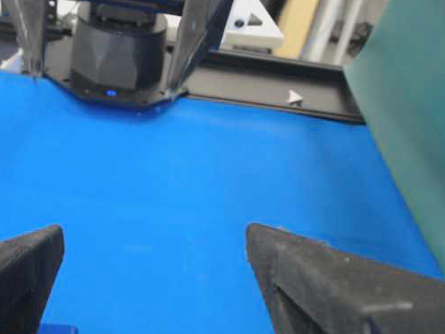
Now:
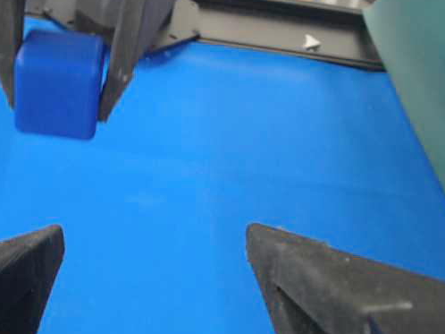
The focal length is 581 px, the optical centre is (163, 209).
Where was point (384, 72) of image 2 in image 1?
[364, 125]
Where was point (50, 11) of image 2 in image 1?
[47, 69]
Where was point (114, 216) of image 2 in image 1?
[107, 263]
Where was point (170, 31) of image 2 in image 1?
[159, 88]
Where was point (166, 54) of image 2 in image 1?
[157, 109]
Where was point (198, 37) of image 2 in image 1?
[187, 93]
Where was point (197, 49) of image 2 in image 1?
[187, 105]
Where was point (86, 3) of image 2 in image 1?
[79, 61]
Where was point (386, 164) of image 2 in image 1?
[368, 212]
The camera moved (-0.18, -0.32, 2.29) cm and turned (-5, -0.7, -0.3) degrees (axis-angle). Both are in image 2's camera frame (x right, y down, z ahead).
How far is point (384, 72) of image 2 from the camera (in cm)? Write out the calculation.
In image 1: (364, 125)
Lens distortion: small
Corrected for the turn = (364, 125) rotated by (5, 0.7, 0.3) degrees = (376, 73)
Disparity in x = 376 - 384 = -8 px, too small to triangulate
Depth by eye: about 80.7 cm
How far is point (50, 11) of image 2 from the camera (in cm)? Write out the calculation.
In image 1: (47, 69)
Lens distortion: small
Corrected for the turn = (47, 69) rotated by (5, 0.7, 0.3) degrees = (52, 14)
Disparity in y = 14 - 11 = 3 px, too small to triangulate
Depth by eye: about 72.8 cm
